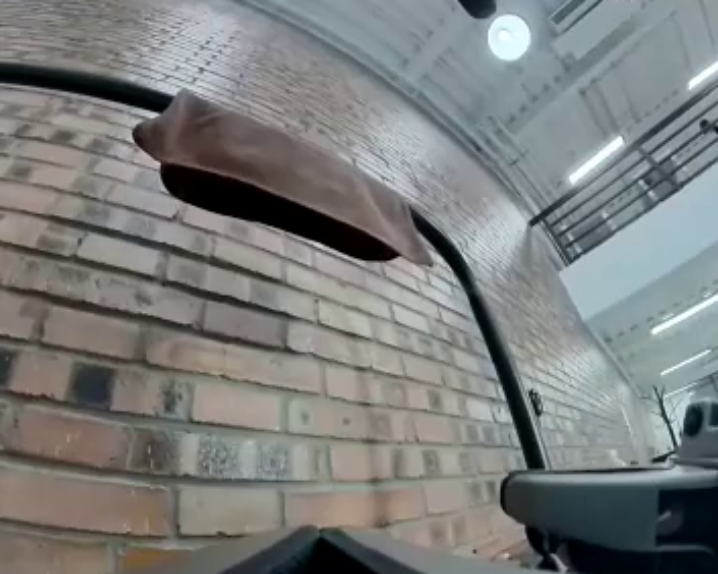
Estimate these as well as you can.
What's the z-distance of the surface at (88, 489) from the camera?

17.4cm.

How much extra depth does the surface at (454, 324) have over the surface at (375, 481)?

42.8cm.

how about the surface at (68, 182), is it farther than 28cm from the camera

Yes.

